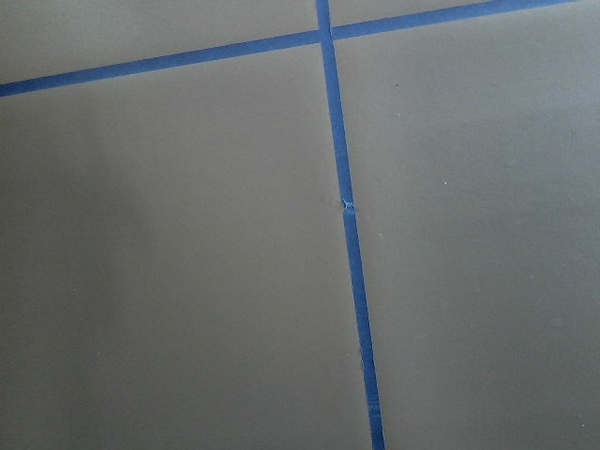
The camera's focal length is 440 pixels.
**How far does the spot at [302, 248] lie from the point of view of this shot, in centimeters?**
34.7 centimeters

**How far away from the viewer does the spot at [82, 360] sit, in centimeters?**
36.7 centimeters

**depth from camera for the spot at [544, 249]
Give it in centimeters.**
33.4 centimeters

